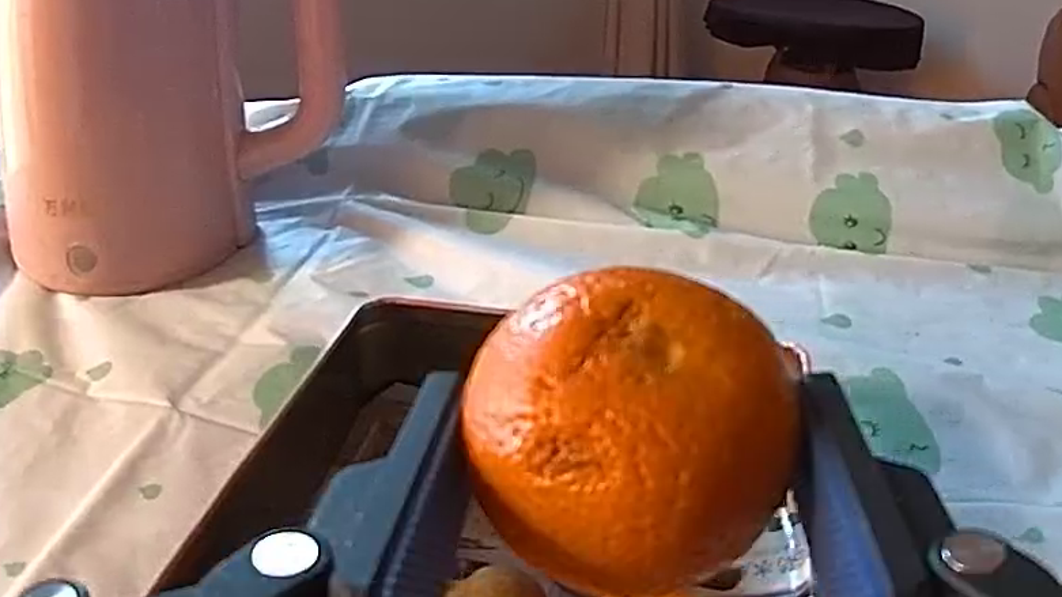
If the photo were read like a map with north at the top, which of the round orange mandarin seen at column 631, row 427 or the tall pink plastic kettle would be further south? The round orange mandarin.
Which side of the tall pink plastic kettle, right or left in the camera view, faces away from the round orange mandarin seen at column 631, row 427? Left.
If this photo were printed and then turned round through a full circle, which side would the tall pink plastic kettle be on, right or left? Left.
Rotating the picture 90 degrees counterclockwise, which would sit farther right, the tall pink plastic kettle or the round orange mandarin seen at column 631, row 427? The round orange mandarin.
Consider two claims. First: the round orange mandarin seen at column 631, row 427 is farther from the lens than the tall pink plastic kettle. Second: the tall pink plastic kettle is farther from the lens than the round orange mandarin seen at column 631, row 427. Which one is correct, the first claim or the second claim? The second claim.
If both were moved onto an empty tray, which would take up more of its surface, the tall pink plastic kettle or the round orange mandarin seen at column 631, row 427? The tall pink plastic kettle.
